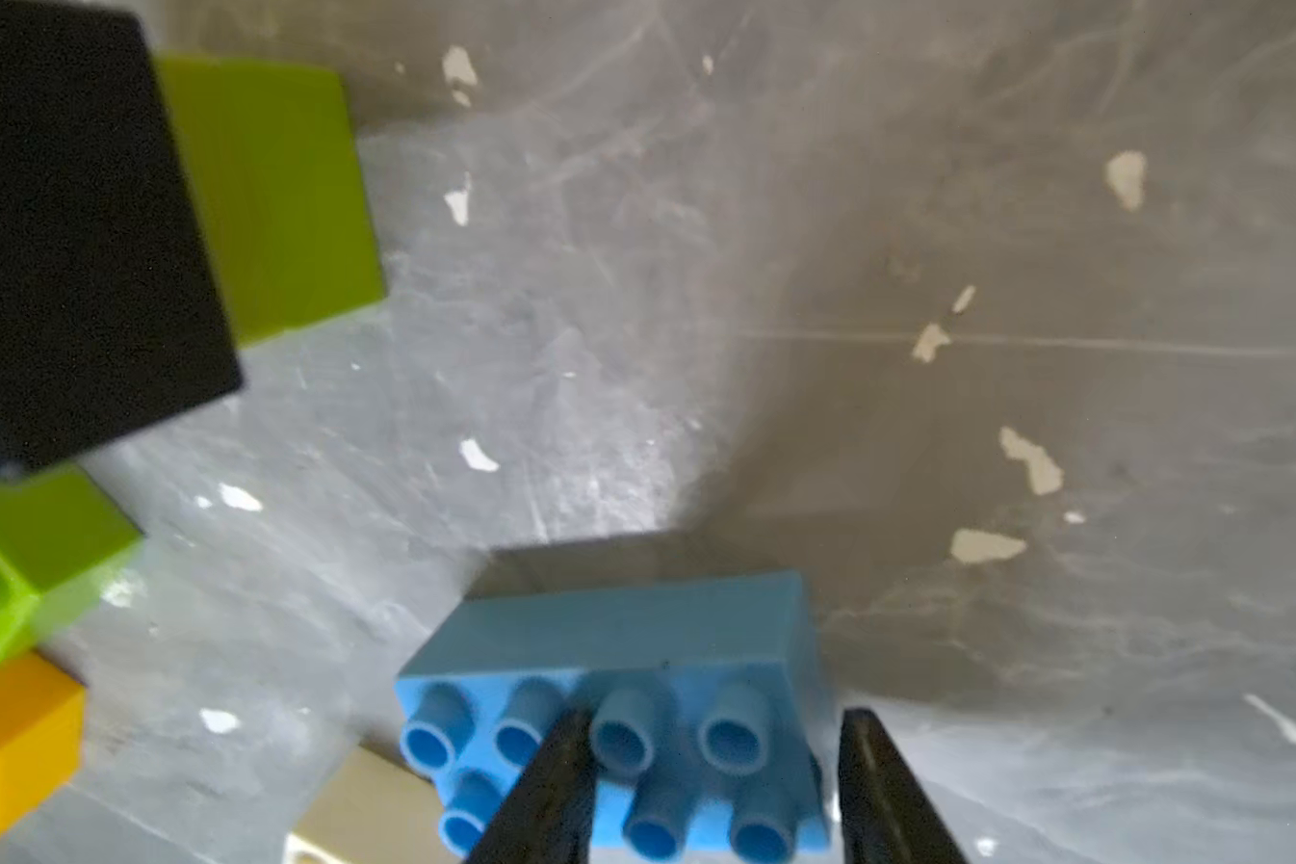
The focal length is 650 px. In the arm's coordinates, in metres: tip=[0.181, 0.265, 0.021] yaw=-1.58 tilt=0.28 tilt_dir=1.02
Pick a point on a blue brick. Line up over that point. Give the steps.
Blue brick: pixel (620, 676)
Where the gripper would land: (709, 746)
Error right in the picture ≈ -0.012 m
Error up in the picture ≈ 0.012 m
Picture right, in the arm's axes = (cos(yaw), sin(yaw)) = (cos(-1.58), sin(-1.58)) = (-0.009, -1.000)
Picture up, in the arm's axes = (-sin(yaw), cos(yaw)) = (1.000, -0.009)
Move = error right · picture right + error up · picture up = -0.012 · (-0.009, -1.000) + 0.012 · (1.000, -0.009) = (0.012, 0.012) m
New position = tip + move = (0.181, 0.265) + (0.012, 0.012) = (0.193, 0.277) m
Distance to move = √(0.012² + 0.012²) = 0.017 m
Already lined up (within 0.02 m)? 0.017 < 0.02, so yes
